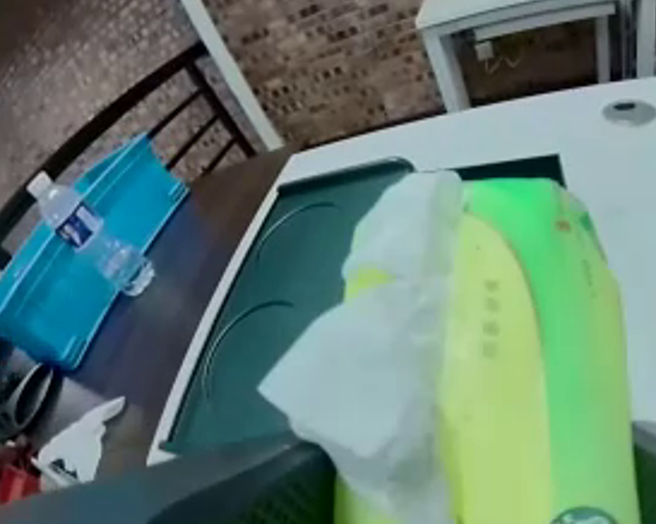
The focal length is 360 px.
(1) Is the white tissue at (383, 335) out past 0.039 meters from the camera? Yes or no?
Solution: yes
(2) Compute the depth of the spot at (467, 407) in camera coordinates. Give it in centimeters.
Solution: 7.3
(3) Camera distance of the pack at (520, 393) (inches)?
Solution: 2.6
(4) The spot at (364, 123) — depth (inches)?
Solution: 89.1
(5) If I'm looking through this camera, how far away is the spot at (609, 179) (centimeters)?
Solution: 26.6
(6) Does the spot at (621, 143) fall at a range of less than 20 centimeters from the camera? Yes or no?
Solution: no
